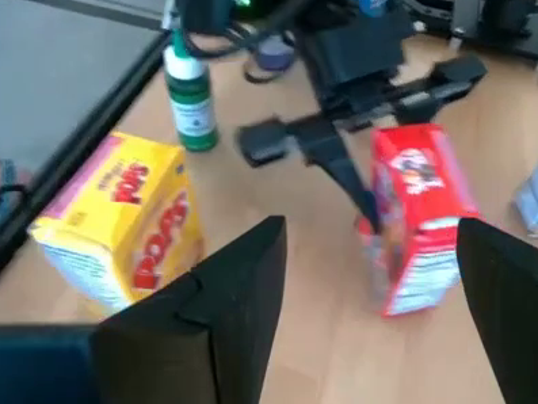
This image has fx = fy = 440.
Query: Which way is the green-capped bottle @ [189, 80], left or right of the gripper jaws?
Result: From the hand's current position, the green-capped bottle @ [189, 80] is to the left.
Query: Can you confirm the jaws are lined up with the red box @ [420, 183] to within 0.02 m?
Result: nope
Query: Along the gripper's axis, how far is the green-capped bottle @ [189, 80] ahead of the jaws?
Result: The along-axis distance from the fingertips to the green-capped bottle @ [189, 80] works out to 0.23 m.
Query: What is the projected distance from the fingertips to the red box @ [420, 183] along the approach direction?
Result: Along the tool axis, the red box @ [420, 183] sits beyond the tool tip by 0.12 m.
